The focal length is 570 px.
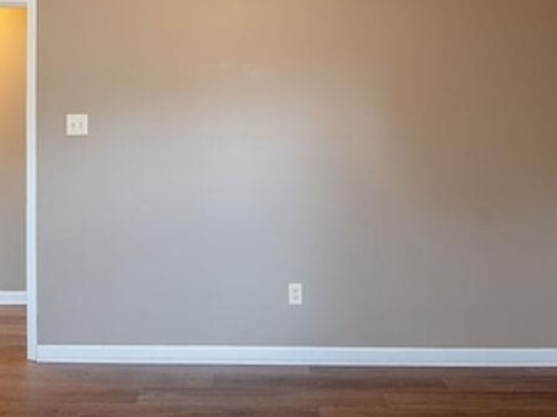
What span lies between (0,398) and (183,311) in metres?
0.96

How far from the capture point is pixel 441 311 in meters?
3.23

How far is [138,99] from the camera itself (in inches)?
117

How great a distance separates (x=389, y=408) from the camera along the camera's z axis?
2.77 m

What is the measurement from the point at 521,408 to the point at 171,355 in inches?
67.4

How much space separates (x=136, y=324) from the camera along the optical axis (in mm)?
3168

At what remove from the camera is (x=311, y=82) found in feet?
9.89

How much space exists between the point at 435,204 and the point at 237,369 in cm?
136

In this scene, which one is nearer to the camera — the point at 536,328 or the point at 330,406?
the point at 330,406

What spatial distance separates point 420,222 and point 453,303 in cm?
47

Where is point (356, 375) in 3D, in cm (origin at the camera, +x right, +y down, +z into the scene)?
(39, 84, 312)

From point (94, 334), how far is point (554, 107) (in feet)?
9.02

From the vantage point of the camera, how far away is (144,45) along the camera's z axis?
2945mm

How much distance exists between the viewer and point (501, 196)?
315cm

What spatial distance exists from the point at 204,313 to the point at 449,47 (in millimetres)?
1938

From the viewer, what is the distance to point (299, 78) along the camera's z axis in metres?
3.01

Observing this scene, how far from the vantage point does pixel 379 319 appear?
322 cm

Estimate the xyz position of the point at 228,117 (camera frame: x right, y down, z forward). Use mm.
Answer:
(-276, -496, 3025)

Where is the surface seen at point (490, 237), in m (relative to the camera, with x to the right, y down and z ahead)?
(1.11, 0.14, 3.18)
